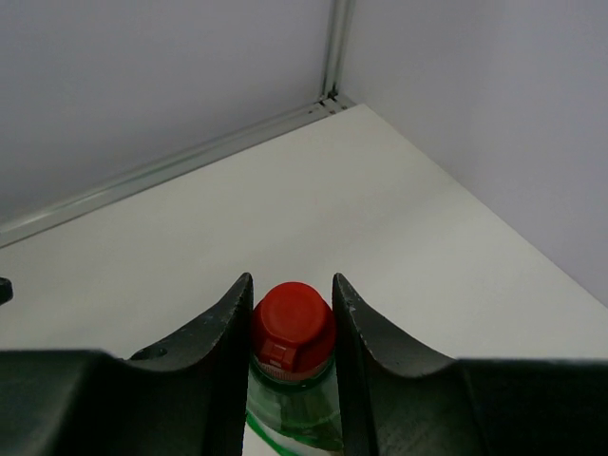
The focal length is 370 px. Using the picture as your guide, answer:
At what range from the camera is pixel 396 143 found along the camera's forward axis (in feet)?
2.154

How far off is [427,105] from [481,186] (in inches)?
6.12

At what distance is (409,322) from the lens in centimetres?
46.2

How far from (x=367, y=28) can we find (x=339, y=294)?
629 mm

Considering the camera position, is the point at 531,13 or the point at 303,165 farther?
the point at 303,165

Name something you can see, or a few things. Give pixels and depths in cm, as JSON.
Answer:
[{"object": "red cap", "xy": [293, 328], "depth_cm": 11.6}]

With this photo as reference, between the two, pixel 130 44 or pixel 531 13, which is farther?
pixel 130 44

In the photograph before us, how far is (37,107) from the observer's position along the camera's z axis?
48.6 cm

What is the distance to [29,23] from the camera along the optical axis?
0.421 m

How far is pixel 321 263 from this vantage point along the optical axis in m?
0.501

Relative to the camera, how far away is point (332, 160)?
24.38 inches

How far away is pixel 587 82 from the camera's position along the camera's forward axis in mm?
404

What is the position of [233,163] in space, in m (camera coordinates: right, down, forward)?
(-0.113, -0.108, 0.595)

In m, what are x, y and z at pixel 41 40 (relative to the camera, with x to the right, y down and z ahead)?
(-0.313, -0.227, 0.438)

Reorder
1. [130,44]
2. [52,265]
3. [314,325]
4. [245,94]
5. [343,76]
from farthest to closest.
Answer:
[343,76] > [245,94] > [130,44] > [52,265] > [314,325]

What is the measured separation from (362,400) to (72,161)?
625mm

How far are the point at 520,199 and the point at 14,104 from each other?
0.694 metres

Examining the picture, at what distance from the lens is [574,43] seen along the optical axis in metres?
0.398
